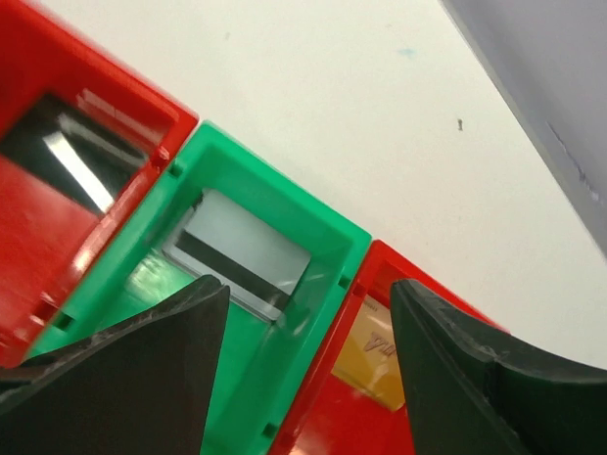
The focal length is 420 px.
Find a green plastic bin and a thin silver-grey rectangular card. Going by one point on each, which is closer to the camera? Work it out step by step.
Green plastic bin: pixel (290, 184), depth ≈ 24.6 cm
Thin silver-grey rectangular card: pixel (241, 254), depth ≈ 29.0 cm
Compare the depths: 24.6 < 29.0
Closer to the camera: green plastic bin
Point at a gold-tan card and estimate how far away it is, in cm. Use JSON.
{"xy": [378, 357], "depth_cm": 30.8}
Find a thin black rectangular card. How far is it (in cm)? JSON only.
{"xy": [70, 157], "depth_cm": 27.5}
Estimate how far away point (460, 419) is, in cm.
8.1
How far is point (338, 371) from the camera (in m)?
0.302
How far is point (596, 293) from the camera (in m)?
0.426
